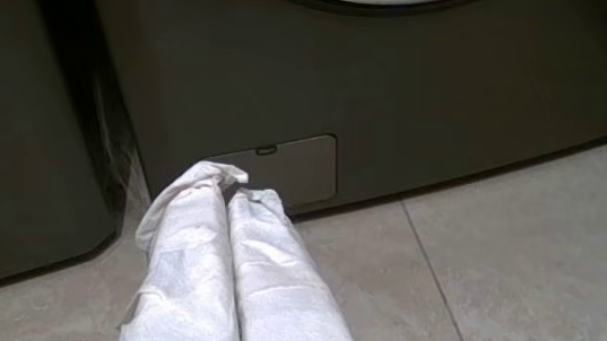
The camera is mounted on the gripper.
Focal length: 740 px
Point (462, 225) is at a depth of 97 cm.
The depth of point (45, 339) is 87 cm.
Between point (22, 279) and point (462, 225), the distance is 58 cm.
